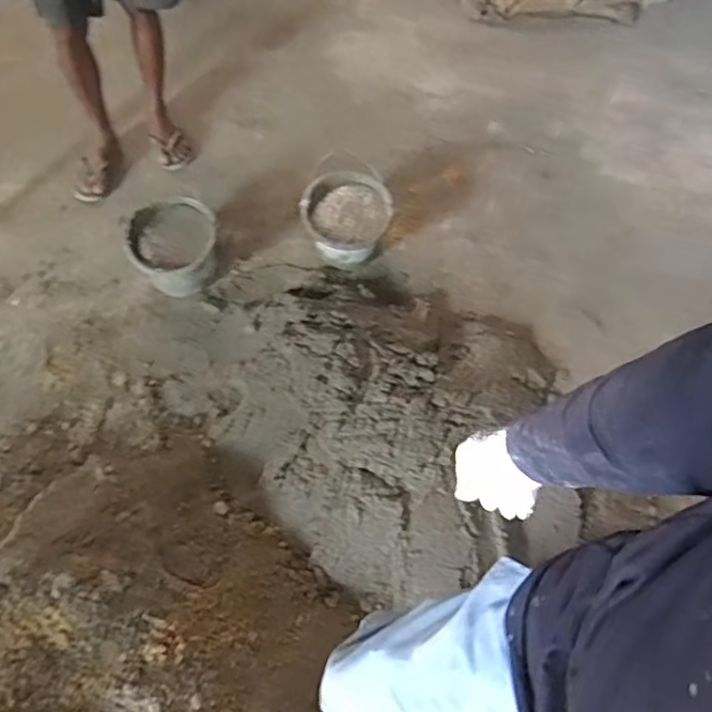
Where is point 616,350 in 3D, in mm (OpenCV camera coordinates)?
(655, -15, 1647)

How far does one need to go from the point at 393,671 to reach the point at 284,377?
2.945 ft

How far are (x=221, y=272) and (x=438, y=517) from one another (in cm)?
86.6

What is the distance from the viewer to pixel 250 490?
139.0 centimetres

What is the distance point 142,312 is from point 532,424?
1.35 meters

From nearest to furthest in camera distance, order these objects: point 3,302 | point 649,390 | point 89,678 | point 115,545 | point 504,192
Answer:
point 649,390 < point 89,678 < point 115,545 < point 3,302 < point 504,192

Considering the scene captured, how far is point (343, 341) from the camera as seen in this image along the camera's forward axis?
149.2 cm

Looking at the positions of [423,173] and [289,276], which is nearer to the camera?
[289,276]

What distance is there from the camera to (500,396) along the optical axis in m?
1.50

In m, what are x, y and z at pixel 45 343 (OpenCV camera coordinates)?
(-0.784, -0.031, 1.652)

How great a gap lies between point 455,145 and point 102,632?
1682 mm

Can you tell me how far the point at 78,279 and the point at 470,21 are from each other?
1.69 metres

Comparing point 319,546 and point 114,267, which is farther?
point 114,267

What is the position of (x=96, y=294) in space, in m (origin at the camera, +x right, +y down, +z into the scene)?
(-0.679, -0.161, 1.714)

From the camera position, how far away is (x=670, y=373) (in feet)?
1.37

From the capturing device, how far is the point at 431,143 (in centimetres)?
208.7

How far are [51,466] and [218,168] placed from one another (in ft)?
3.13

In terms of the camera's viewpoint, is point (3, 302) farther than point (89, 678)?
Yes

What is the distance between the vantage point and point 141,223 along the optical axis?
162.5 centimetres

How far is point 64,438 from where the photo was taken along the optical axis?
1493 millimetres

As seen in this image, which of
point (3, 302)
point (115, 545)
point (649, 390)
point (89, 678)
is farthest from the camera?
point (3, 302)

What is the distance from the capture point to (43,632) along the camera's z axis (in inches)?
41.48

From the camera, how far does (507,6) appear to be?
7.920ft
